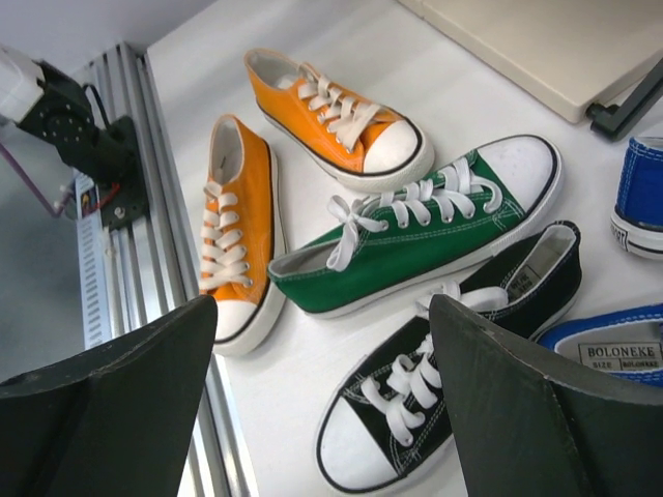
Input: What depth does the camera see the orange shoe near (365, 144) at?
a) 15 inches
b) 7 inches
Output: a
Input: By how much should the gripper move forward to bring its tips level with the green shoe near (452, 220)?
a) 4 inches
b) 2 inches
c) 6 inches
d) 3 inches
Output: c
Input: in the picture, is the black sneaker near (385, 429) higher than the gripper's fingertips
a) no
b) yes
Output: a
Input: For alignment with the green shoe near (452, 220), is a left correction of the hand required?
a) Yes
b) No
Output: b
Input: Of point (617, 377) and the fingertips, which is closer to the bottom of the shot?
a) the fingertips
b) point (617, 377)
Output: b
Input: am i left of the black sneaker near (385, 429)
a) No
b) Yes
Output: b
